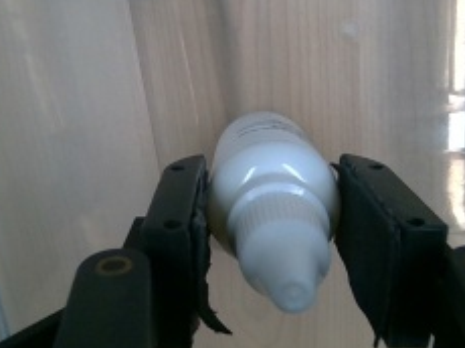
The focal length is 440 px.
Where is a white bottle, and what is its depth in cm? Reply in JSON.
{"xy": [273, 187], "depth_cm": 8.3}
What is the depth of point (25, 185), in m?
0.159
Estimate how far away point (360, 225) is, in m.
0.083
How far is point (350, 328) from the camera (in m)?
0.168
